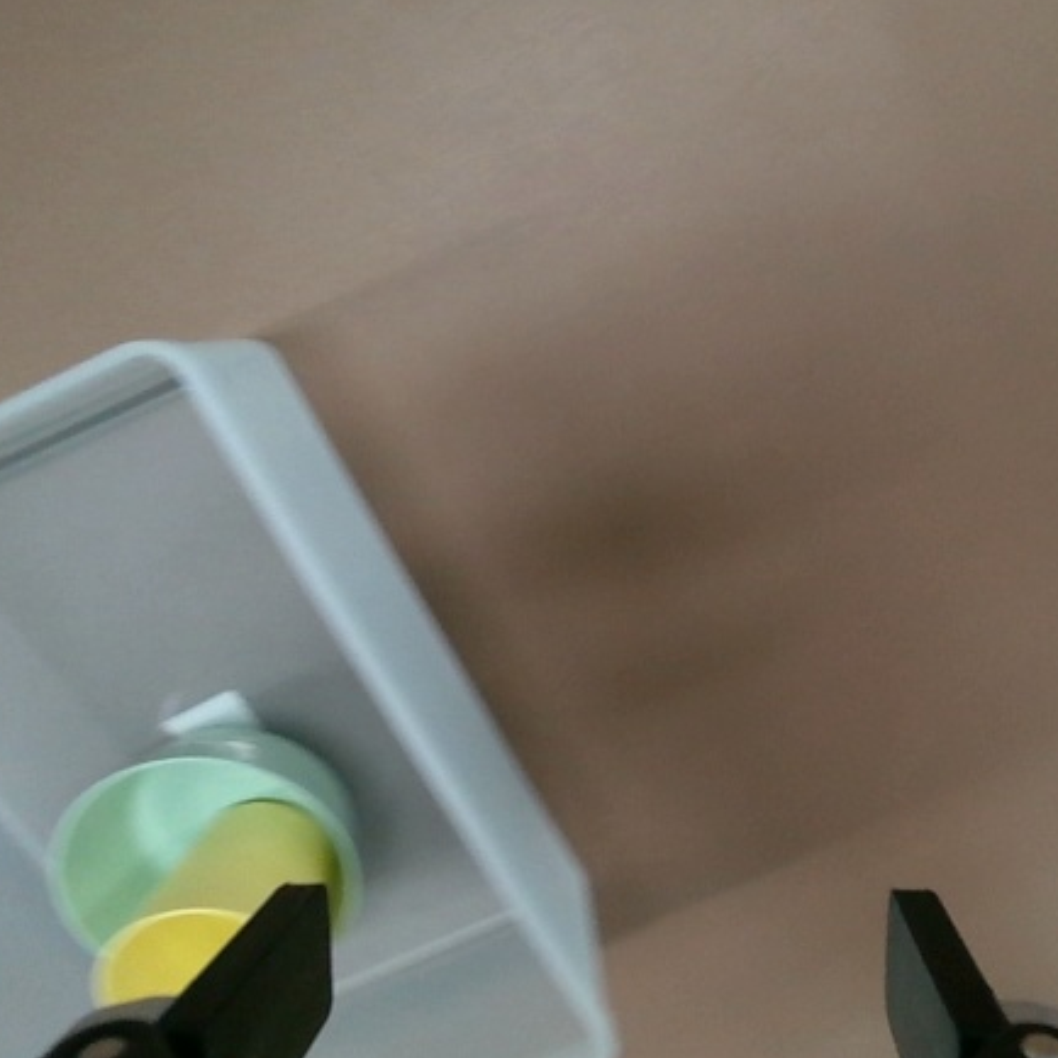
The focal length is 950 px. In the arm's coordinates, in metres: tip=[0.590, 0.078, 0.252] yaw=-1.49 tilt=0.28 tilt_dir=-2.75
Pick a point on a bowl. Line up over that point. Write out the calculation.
Bowl: at (132, 817)
Going straight down, the gripper lands at: (594, 484)
Error right in the picture: about -0.209 m
Error up in the picture: about -0.136 m
Picture right, in the arm's axes = (cos(yaw), sin(yaw)) = (cos(-1.49), sin(-1.49)) = (0.081, -0.997)
Picture up, in the arm's axes = (-sin(yaw), cos(yaw)) = (0.997, 0.081)
Move = error right * picture right + error up * picture up = -0.209 * (0.081, -0.997) + (-0.136) * (0.997, 0.081) = (-0.153, 0.197) m
Target = tip + move = (0.590, 0.078) + (-0.153, 0.197) = (0.437, 0.275) m
Distance to move = sqrt((-0.153)^2 + 0.197^2) = 0.249 m
Lined up before the move (within 0.02 m)? 0.249 >= 0.02, so no
